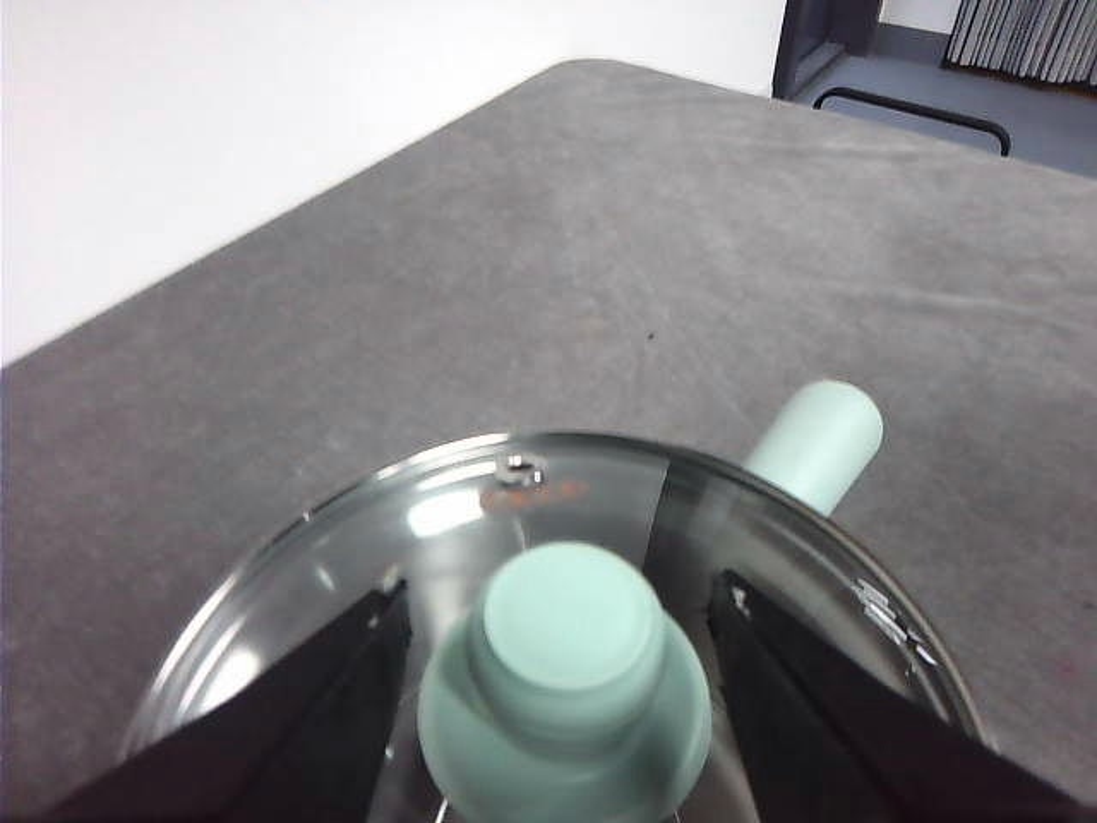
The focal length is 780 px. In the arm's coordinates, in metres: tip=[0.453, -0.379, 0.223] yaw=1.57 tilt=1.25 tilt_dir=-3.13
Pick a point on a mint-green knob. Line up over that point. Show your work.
Mint-green knob: at (566, 645)
Spot straight below the gripper: (567, 599)
Error right in the picture ≈ -0.001 m
Error up in the picture ≈ -0.010 m
Picture right, in the arm's axes = (cos(yaw), sin(yaw)) = (cos(1.57), sin(1.57)) = (0.001, 1.000)
Picture up, in the arm's axes = (-sin(yaw), cos(yaw)) = (-1.000, 0.001)
Move = error right × picture right + error up × picture up = -0.001 × (0.001, 1.000) + (-0.010) × (-1.000, 0.001) = (0.010, -0.001) m
New position = tip + move = (0.453, -0.379) + (0.010, -0.001) = (0.463, -0.380) m
Distance to move = √(0.010² + (-0.001)²) = 0.010 m
Already lined up (within 0.02 m)? 0.010 < 0.02, so yes
